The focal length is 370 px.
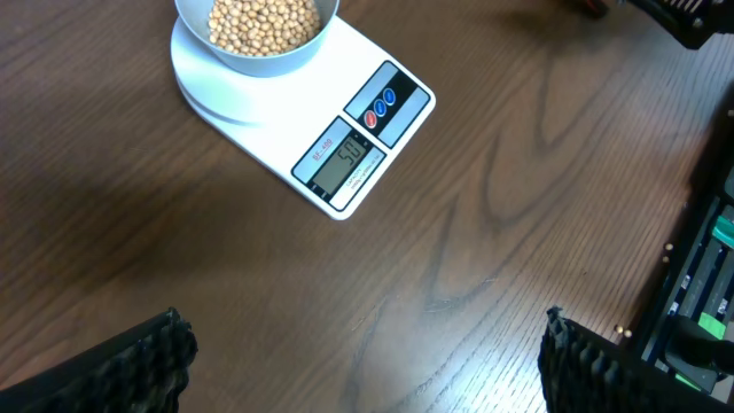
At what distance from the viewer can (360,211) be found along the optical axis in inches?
13.18

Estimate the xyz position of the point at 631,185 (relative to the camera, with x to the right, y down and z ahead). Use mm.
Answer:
(267, -22, 377)

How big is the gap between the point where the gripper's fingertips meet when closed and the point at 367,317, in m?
0.228

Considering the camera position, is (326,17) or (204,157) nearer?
(326,17)

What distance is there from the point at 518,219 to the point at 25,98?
454mm

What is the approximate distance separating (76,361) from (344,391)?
0.266 meters

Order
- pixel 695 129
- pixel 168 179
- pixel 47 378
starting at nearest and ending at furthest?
1. pixel 47 378
2. pixel 168 179
3. pixel 695 129

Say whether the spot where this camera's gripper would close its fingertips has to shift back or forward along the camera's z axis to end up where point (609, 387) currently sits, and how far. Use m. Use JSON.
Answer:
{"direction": "back", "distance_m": 0.022}

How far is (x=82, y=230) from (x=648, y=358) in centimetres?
49.2

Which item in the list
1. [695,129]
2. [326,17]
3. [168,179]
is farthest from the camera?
[695,129]

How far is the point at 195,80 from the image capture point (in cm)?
30.4

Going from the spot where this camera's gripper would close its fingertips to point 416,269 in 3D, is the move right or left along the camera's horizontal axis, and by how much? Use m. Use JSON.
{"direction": "right", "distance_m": 0.043}

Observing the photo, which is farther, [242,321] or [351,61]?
[351,61]

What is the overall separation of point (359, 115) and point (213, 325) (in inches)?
8.45

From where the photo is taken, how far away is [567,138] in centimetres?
37.9

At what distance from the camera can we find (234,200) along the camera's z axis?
323 millimetres

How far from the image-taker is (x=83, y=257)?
0.298m

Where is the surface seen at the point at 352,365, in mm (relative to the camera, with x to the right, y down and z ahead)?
(-14, 130, 306)

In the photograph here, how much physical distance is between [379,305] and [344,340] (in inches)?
1.58

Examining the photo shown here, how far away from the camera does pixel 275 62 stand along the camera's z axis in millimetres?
276

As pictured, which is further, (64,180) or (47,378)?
(64,180)

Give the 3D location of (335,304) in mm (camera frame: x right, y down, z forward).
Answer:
(-29, 82, 314)

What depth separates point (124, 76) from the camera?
0.335m

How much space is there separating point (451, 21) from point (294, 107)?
0.203 metres

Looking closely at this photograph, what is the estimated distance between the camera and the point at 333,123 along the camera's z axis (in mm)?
326

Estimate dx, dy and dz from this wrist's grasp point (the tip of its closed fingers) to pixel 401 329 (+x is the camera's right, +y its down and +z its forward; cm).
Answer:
(2.8, 7.1, 22.2)

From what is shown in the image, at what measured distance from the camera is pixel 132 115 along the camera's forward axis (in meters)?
0.328
